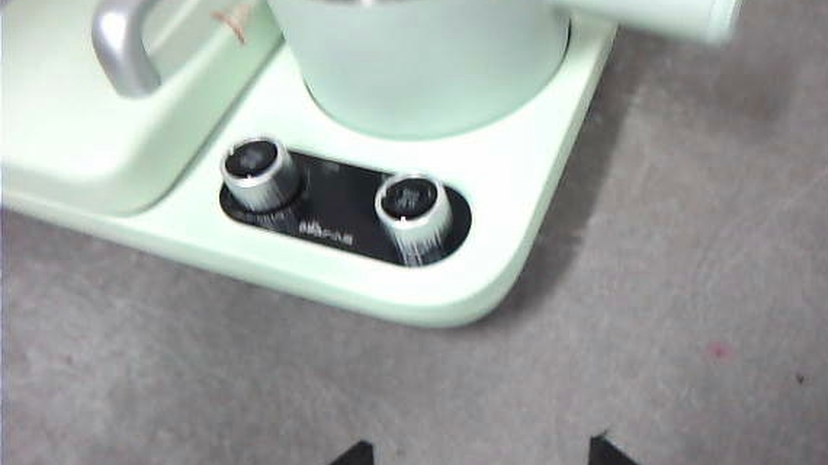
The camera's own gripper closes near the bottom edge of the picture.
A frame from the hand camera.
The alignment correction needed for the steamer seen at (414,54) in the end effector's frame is 28mm to the left and 70mm up.
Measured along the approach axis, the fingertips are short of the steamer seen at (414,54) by 210mm.
